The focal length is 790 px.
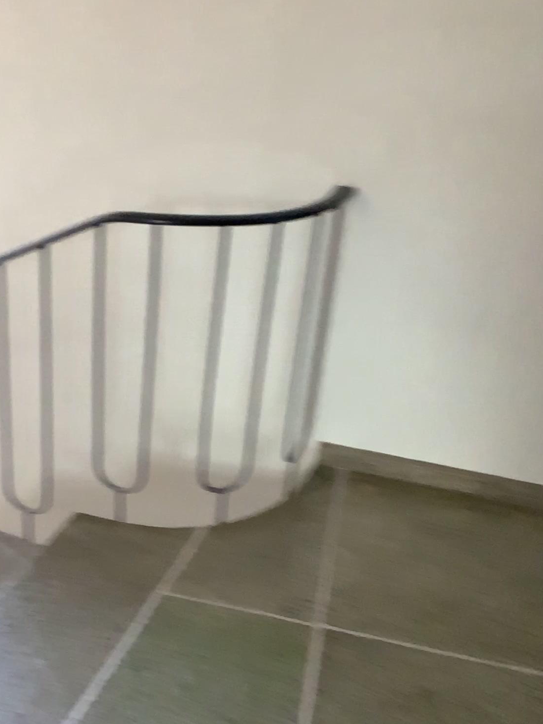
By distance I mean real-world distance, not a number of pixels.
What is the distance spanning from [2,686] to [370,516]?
1126 millimetres

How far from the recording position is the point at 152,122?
7.26ft

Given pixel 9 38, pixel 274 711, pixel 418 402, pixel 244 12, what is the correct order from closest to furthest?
1. pixel 274 711
2. pixel 244 12
3. pixel 9 38
4. pixel 418 402

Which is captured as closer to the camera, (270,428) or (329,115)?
(329,115)

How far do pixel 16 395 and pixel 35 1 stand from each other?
1.27 m

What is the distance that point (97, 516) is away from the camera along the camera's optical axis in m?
2.45

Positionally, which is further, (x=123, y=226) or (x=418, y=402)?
(x=418, y=402)

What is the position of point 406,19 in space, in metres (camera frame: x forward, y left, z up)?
(1.97, -0.34, 0.86)

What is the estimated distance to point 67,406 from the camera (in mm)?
2716

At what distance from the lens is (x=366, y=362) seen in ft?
8.00

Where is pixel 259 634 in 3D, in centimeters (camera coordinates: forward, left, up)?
(195, 3, -67)

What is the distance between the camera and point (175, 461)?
2.73 meters

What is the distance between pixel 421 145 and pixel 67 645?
1.55 m

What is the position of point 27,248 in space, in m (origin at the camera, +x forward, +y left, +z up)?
(2.03, 0.64, 0.30)

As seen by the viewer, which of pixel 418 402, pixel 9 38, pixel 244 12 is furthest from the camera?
pixel 418 402

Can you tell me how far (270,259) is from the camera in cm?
235

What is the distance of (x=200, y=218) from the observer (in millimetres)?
1965

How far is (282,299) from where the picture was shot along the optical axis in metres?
2.38

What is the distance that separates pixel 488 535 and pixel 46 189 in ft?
5.50

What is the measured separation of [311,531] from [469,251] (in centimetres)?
92

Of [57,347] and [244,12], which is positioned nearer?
[244,12]

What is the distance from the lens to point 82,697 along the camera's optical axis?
173 centimetres

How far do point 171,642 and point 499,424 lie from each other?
3.88ft
